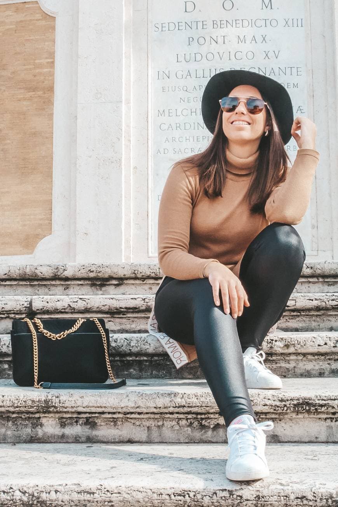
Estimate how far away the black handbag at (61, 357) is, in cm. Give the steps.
Endpoints: (13, 378), (125, 379)
Actual size ≈ 29.9 cm
Apparent size = sqrt((125 - 13)^2 + (379 - 378)^2) = 112 px
Focal length ≈ 1030 px
Depth = focal length * actual size / apparent size = 1030 * 29.9 / 112 = 275.0 cm
